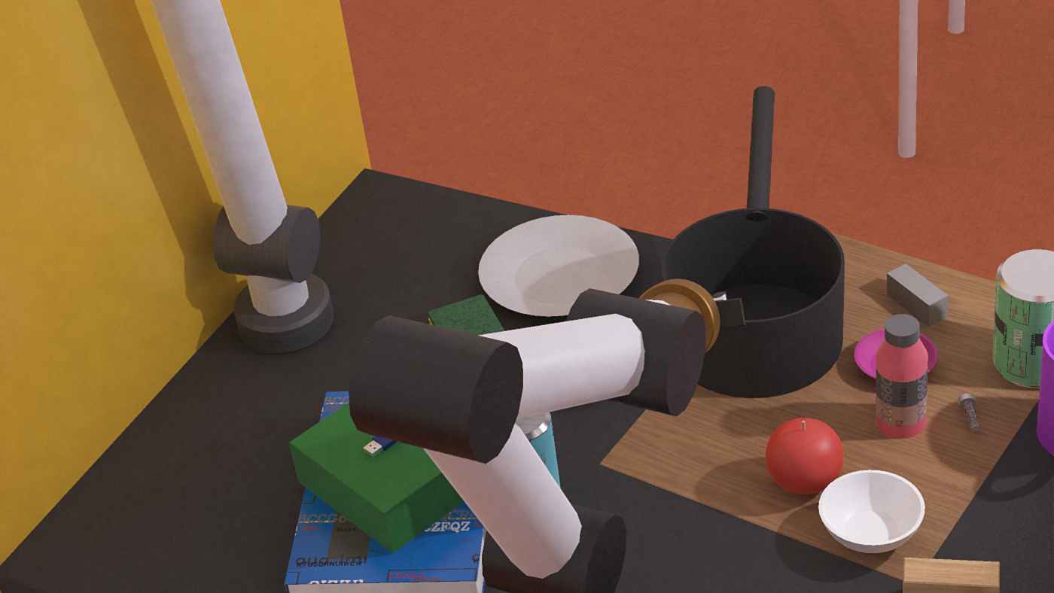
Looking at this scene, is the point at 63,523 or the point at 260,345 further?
the point at 260,345

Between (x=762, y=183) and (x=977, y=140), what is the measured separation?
4.854 feet

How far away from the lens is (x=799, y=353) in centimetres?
189.9

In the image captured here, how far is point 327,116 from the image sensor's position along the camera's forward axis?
2187 millimetres

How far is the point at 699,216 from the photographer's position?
3.32m

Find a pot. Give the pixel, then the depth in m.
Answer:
(767, 283), 2.043 m

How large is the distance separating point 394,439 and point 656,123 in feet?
7.44

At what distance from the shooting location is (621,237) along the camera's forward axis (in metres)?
2.11

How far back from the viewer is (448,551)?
1768 mm

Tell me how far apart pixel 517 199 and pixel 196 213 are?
1429 mm

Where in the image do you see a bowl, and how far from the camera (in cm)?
(871, 510), 179.4 cm

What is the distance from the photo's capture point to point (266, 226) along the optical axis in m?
1.97

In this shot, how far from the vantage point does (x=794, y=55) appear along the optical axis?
143.53 inches

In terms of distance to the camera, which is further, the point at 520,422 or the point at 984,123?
the point at 984,123

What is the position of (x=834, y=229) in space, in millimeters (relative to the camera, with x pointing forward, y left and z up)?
(3254, -483, 105)

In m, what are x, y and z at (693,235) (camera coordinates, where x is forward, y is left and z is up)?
(1.988, -0.159, 0.058)

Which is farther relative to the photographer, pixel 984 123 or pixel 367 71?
pixel 367 71

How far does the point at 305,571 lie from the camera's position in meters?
1.77

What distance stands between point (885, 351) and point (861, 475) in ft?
0.37
